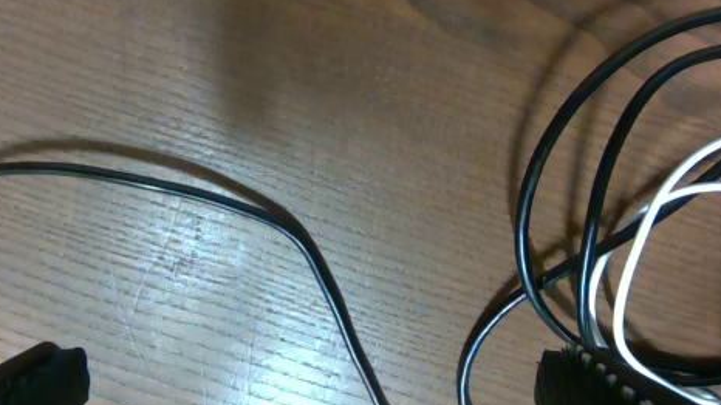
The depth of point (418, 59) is 17.3 cm.
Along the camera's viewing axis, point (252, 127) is 17.4 cm out.
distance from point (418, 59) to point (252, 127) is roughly 6.2 cm
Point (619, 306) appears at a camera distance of 19.6 cm.
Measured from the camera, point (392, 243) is 19.1 cm away.
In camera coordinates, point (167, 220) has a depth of 18.0 cm.
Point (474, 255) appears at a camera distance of 19.6 cm.
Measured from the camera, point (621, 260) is 20.2 cm away.
